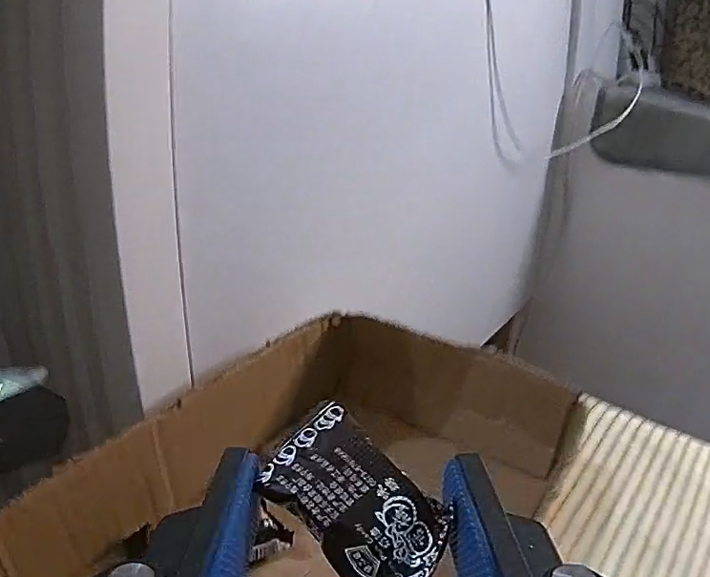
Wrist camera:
1. the camera and the surface at (21,119) less than 500 mm apart? Write 1 for yes and 0 for no.
1
2. the camera and the white cabinet located at (343,76) less than 200 mm apart? Write 1 for yes and 0 for no.
0
3. the camera and the striped beige mat located at (676,505) less than 600 mm apart? Write 1 for yes and 0 for no.
1
4. the camera and the surface at (456,161) less than 800 mm apart? Write 1 for yes and 0 for no.
1
